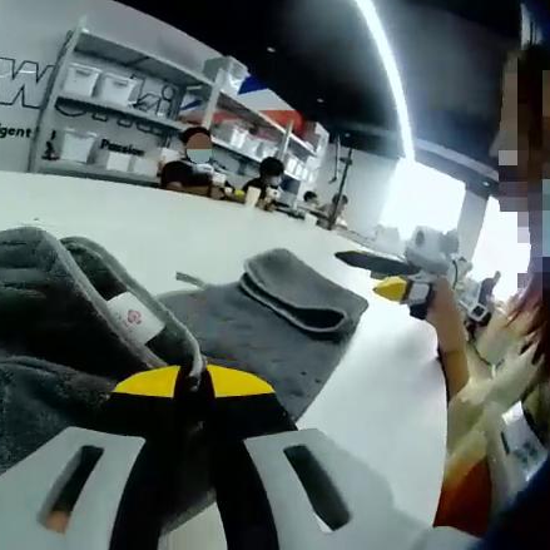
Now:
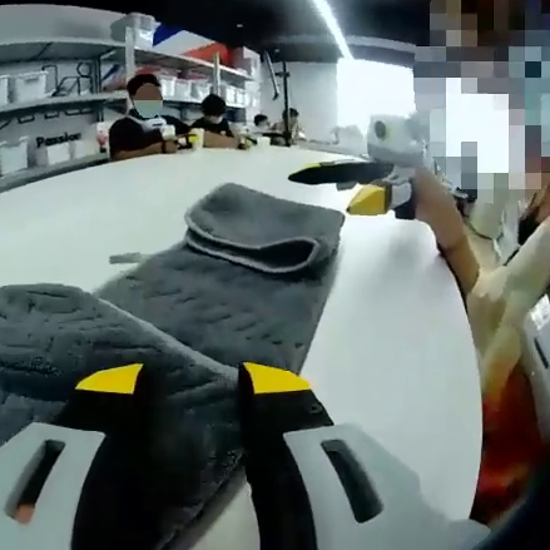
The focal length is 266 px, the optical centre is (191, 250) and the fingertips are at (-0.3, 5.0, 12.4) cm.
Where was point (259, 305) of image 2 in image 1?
[290, 349]
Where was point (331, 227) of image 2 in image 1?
[358, 308]
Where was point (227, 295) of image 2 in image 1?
[265, 334]
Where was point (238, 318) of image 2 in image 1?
[271, 354]
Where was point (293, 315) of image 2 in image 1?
[317, 362]
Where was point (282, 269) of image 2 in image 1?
[311, 329]
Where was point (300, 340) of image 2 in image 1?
[319, 378]
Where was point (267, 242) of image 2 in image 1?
[305, 304]
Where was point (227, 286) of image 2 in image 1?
[267, 328]
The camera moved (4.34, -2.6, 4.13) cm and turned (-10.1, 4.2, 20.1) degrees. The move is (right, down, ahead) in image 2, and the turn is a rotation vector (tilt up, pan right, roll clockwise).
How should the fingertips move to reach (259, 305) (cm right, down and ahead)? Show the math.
Same point in image 1: (290, 349)
Lens distortion: too large to triangulate
Estimated depth ~ 19.0 cm
Right of the camera ~ 5.1 cm
Down from the camera ~ 4.0 cm
Offset = (right, down, depth) - fingertips = (5.1, 4.0, 19.0) - (-0.3, 5.0, 12.4) = (5.4, -1.0, 6.6) cm
Between the fingers? no
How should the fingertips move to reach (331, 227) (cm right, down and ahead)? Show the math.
Same point in image 1: (358, 308)
Lens distortion: too large to triangulate
Estimated depth ~ 26.6 cm
Right of the camera ~ 15.6 cm
Down from the camera ~ -2.6 cm
Offset = (right, down, depth) - fingertips = (15.6, -2.6, 26.6) - (-0.3, 5.0, 12.4) = (15.9, -7.6, 14.2) cm
Between the fingers? no
